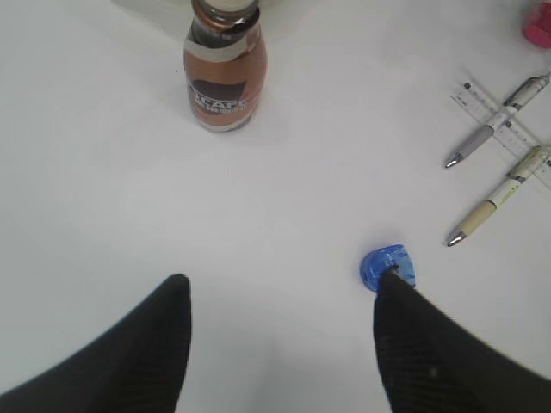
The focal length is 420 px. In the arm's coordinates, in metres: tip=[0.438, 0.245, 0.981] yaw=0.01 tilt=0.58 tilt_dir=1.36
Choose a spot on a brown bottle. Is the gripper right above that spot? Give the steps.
Brown bottle: at (225, 51)
Going straight down, the gripper lands at: (239, 285)
Gap right in the image ≈ -0.019 m
Gap up in the image ≈ 0.135 m
Image right, in the arm's axes = (cos(yaw), sin(yaw)) = (cos(0.01), sin(0.01)) = (1.000, 0.010)
Image up, in the arm's axes = (-sin(yaw), cos(yaw)) = (-0.010, 1.000)
Move = gap right × image right + gap up × image up = -0.019 × (1.000, 0.010) + 0.135 × (-0.010, 1.000) = (-0.020, 0.135) m
Target = tip + move = (0.438, 0.245) + (-0.020, 0.135) = (0.418, 0.380) m
Distance to move = √((-0.020)² + 0.135²) = 0.136 m
Lined up (within 0.02 m)? 0.136 ≥ 0.02, so no
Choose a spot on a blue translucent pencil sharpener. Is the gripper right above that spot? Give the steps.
Blue translucent pencil sharpener: at (393, 258)
Going straight down, the gripper lands at: (239, 285)
Gap right in the image ≈ 0.120 m
Gap up in the image ≈ 0.023 m
Image right, in the arm's axes = (cos(yaw), sin(yaw)) = (cos(0.01), sin(0.01)) = (1.000, 0.010)
Image up, in the arm's axes = (-sin(yaw), cos(yaw)) = (-0.010, 1.000)
Move = gap right × image right + gap up × image up = 0.120 × (1.000, 0.010) + 0.023 × (-0.010, 1.000) = (0.120, 0.024) m
Target = tip + move = (0.438, 0.245) + (0.120, 0.024) = (0.558, 0.269) m
Distance to move = √(0.120² + 0.024²) = 0.122 m
Lined up (within 0.02 m)? 0.122 ≥ 0.02, so no
